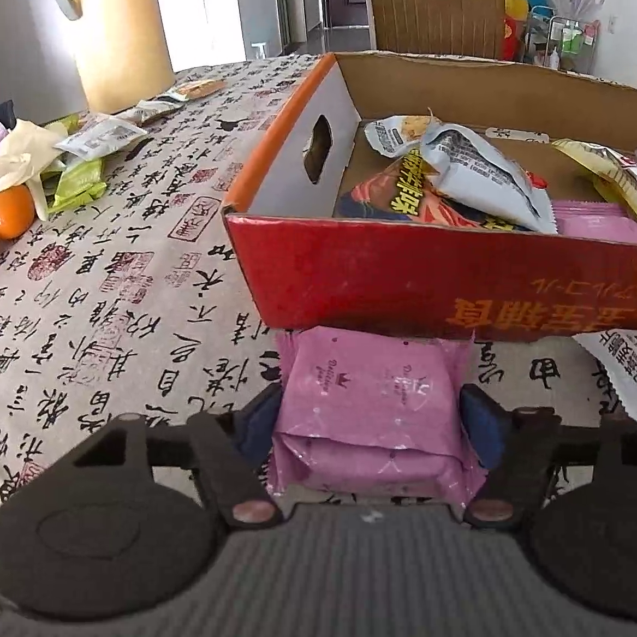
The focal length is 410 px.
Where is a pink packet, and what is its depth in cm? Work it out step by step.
Pixel: (369, 408)
Opposite edges: (279, 408), (461, 424)
Span in pixels = sqrt((461 - 279)^2 + (424 - 408)^2) = 183 px
True span: about 6.1 cm
Distance = focal length * true span / span in pixels = 410 * 6.1 / 183 = 13.7 cm
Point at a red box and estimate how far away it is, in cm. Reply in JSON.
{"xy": [436, 281], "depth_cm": 15.4}
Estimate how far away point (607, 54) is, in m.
1.384
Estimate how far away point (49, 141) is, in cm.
28.2
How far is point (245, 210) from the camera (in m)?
0.150
